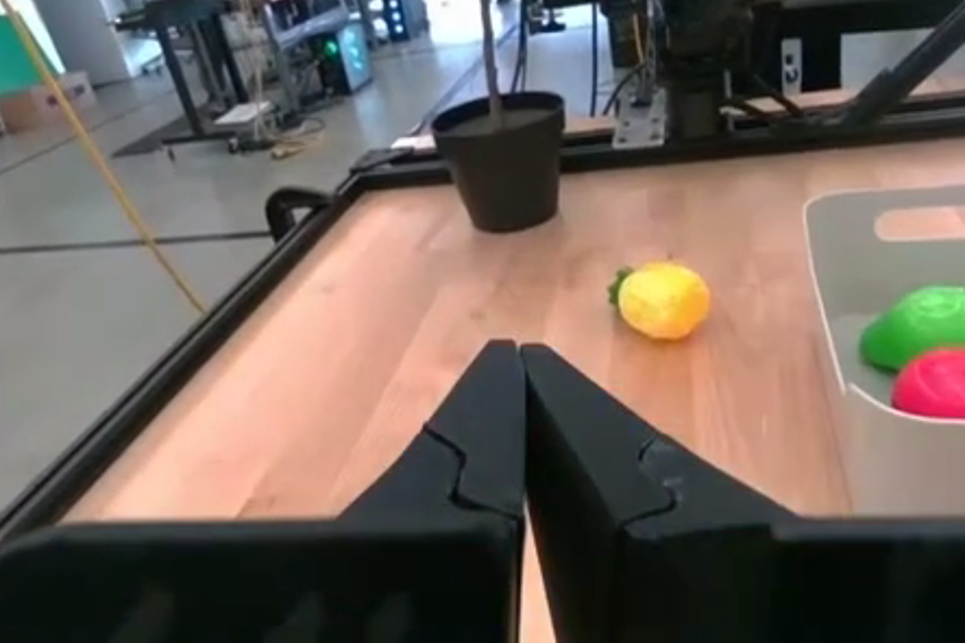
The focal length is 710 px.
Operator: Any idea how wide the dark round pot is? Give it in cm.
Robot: Roughly 9.4 cm
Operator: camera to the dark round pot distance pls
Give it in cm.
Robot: Roughly 58.5 cm
